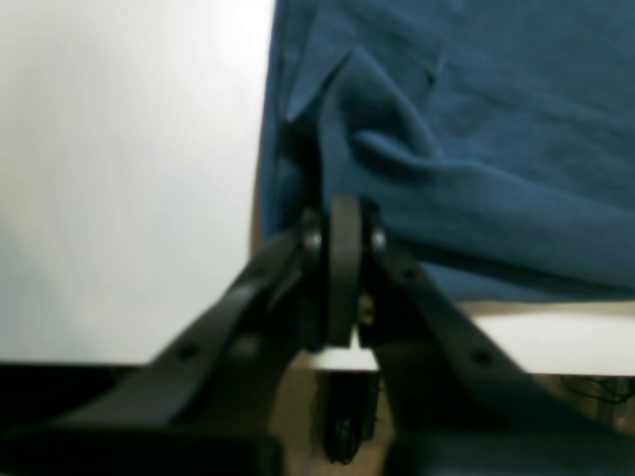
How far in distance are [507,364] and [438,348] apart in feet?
0.038

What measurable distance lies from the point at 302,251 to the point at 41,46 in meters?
0.110

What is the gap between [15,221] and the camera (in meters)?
0.119

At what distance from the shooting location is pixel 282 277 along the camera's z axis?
87 millimetres

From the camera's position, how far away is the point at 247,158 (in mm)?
136

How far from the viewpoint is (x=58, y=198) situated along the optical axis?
0.122 m

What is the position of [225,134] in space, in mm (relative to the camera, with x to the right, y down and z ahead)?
(-34, -38, 134)

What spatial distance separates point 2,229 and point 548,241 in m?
0.192

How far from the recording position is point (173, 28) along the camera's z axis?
0.426 ft

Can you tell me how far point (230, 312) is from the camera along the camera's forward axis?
0.073 meters

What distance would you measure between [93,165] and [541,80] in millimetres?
178

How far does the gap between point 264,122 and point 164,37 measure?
0.045 m

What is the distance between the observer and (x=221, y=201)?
0.135 metres

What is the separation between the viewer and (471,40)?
0.145 meters

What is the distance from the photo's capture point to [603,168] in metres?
0.151

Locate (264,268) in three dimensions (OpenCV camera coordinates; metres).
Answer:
(-0.013, 0.007, 0.089)

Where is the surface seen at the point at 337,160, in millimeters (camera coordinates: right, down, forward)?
(7, -27, 126)

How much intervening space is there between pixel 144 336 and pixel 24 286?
0.131 feet
